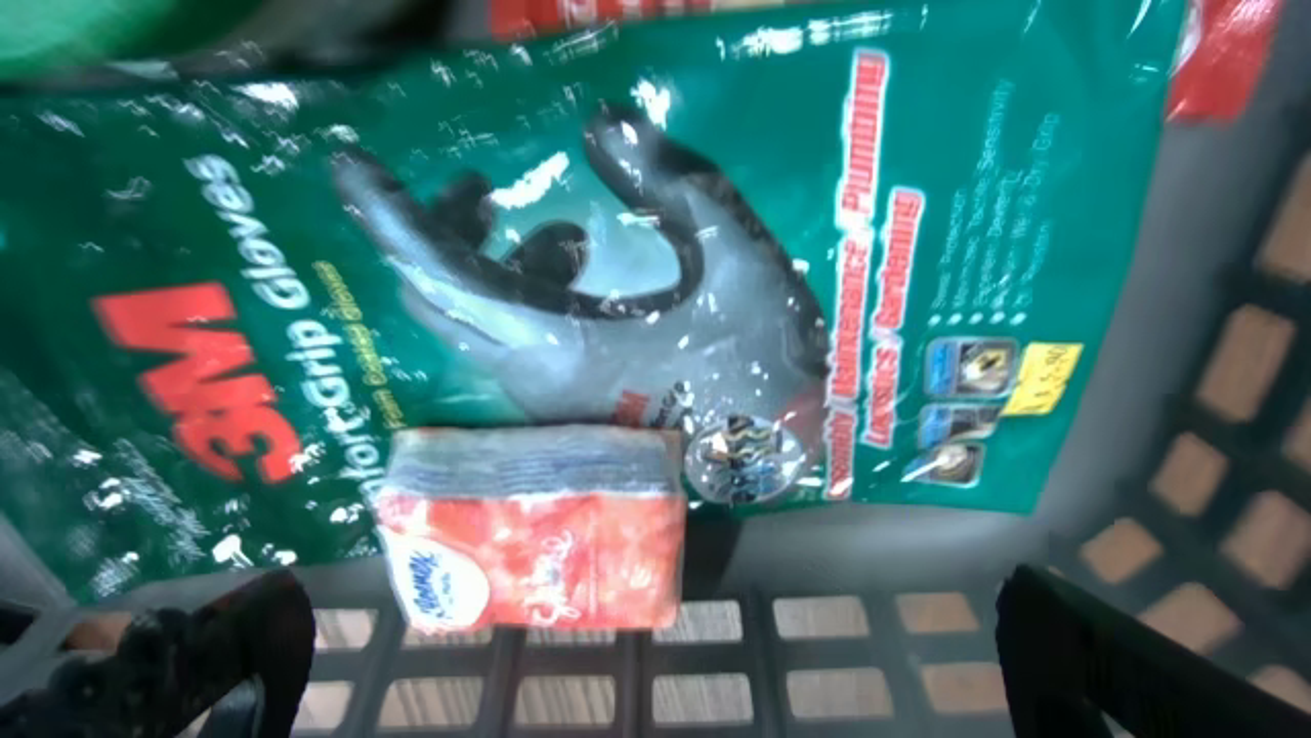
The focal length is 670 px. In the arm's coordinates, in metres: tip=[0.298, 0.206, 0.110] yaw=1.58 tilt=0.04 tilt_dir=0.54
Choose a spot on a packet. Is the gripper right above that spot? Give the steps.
Packet: pixel (529, 513)
Where the gripper would land: (647, 360)
Error right in the image ≈ -0.028 m
Error up in the image ≈ -0.030 m
Image right, in the arm's axes = (cos(yaw), sin(yaw)) = (cos(1.58), sin(1.58)) = (-0.009, 1.000)
Image up, in the arm's axes = (-sin(yaw), cos(yaw)) = (-1.000, -0.009)
Move = error right * image right + error up * image up = -0.028 * (-0.009, 1.000) + (-0.030) * (-1.000, -0.009) = (0.030, -0.028) m
Goal = tip + move = (0.298, 0.206) + (0.030, -0.028) = (0.328, 0.178) m
Length of the move = sqrt(0.030^2 + (-0.028)^2) = 0.041 m
Lined up (within 0.02 m)? 0.041 >= 0.02, so no
